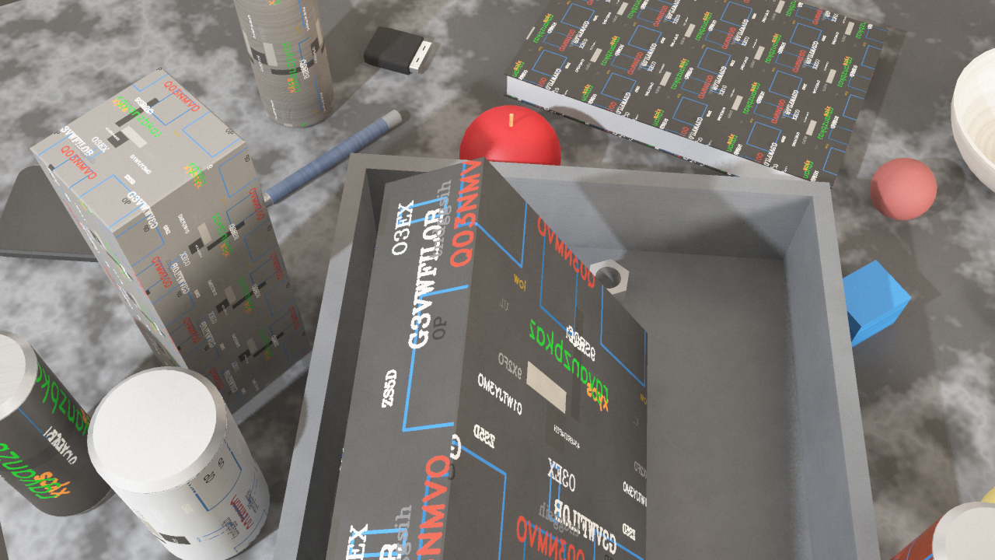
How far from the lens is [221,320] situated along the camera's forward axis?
53.7 centimetres

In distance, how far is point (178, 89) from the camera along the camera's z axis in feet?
1.558

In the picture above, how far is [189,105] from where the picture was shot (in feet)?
1.541

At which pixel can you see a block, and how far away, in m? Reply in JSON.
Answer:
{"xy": [872, 301], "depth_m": 0.620}

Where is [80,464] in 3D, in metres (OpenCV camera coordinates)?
(-0.227, 0.100, 0.538)

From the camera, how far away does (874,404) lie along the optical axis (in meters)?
0.618

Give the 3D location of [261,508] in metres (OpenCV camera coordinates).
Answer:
(-0.133, 0.128, 0.557)

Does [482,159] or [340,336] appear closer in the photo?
[482,159]

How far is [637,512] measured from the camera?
0.527 meters

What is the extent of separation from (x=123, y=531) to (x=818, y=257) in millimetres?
436

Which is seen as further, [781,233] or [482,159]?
[781,233]

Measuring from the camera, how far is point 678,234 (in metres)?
0.654

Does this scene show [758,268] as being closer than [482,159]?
No

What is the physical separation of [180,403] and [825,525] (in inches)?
13.71

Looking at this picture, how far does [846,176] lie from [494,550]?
1.466 feet

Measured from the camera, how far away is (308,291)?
65.7 cm

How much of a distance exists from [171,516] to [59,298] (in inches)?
9.16

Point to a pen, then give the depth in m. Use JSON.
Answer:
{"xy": [332, 158], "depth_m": 0.705}

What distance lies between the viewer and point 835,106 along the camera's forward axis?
0.717 metres
